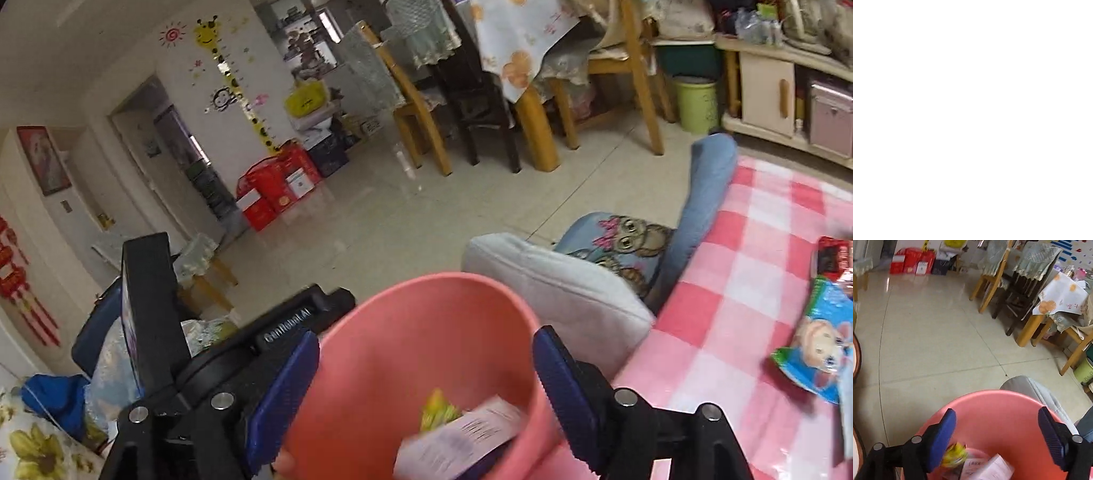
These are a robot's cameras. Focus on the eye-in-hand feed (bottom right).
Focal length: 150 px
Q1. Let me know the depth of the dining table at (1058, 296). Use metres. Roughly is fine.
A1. I'd estimate 0.92 m.

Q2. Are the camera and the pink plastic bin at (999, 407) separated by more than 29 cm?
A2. No.

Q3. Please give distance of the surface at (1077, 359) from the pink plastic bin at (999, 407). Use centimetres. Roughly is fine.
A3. It's about 158 cm.

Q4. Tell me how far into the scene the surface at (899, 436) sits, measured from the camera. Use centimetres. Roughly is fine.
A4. 53 cm.

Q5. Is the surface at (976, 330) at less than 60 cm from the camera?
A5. No.

